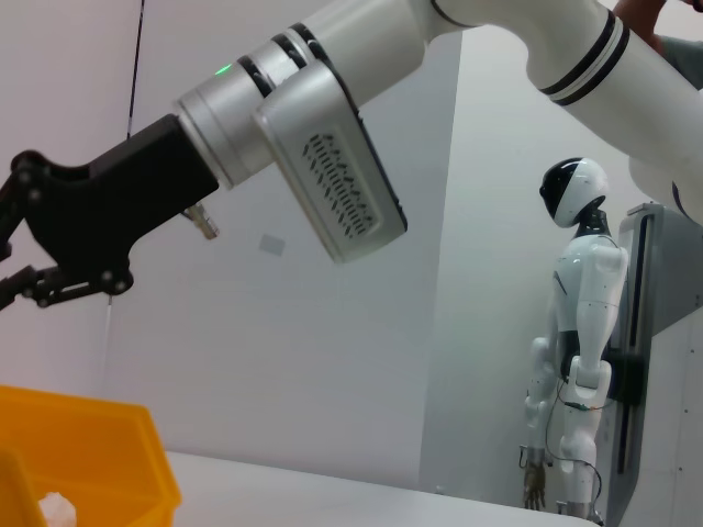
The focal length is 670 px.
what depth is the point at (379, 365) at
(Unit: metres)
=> Approximately 0.779 metres
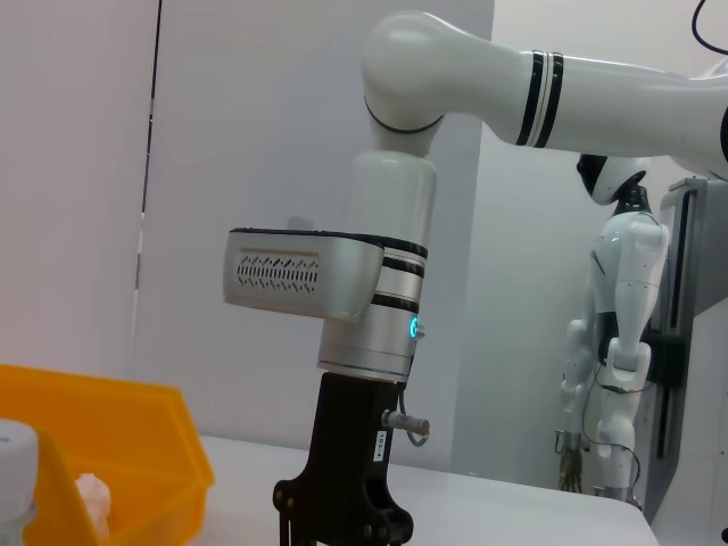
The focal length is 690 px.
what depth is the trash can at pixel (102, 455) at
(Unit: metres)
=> Approximately 0.498 metres
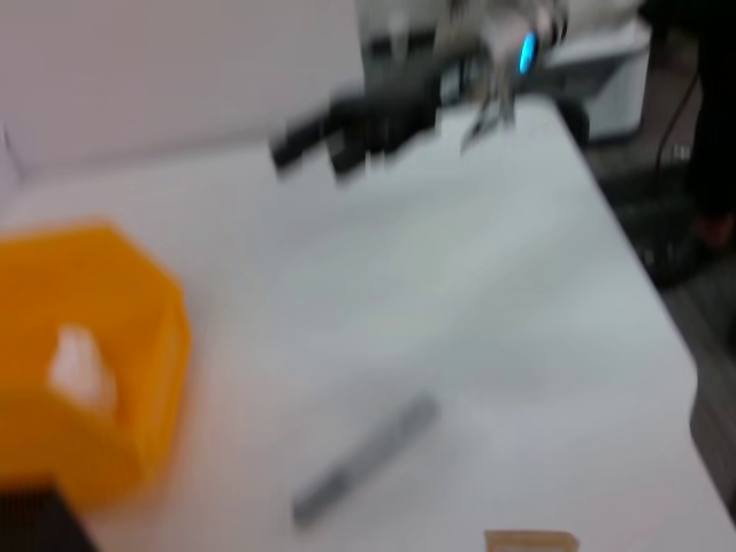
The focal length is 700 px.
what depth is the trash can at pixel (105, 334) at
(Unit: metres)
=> Approximately 0.509 metres
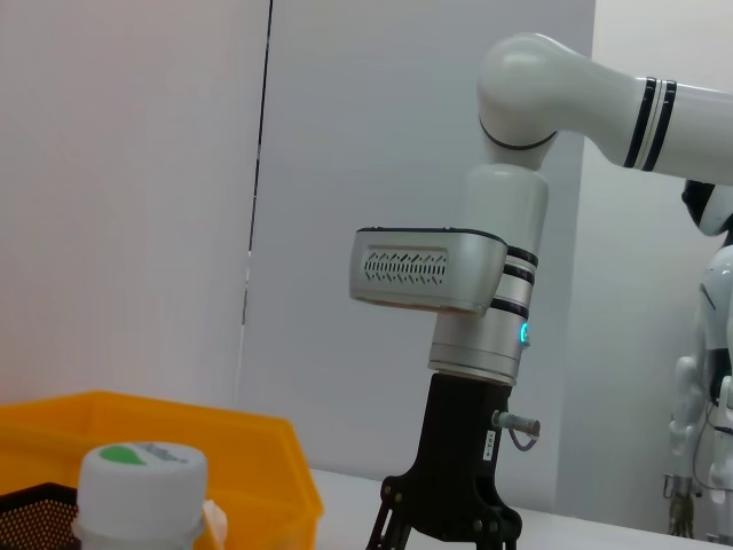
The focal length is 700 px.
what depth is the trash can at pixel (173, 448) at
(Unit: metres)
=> Approximately 0.191 metres
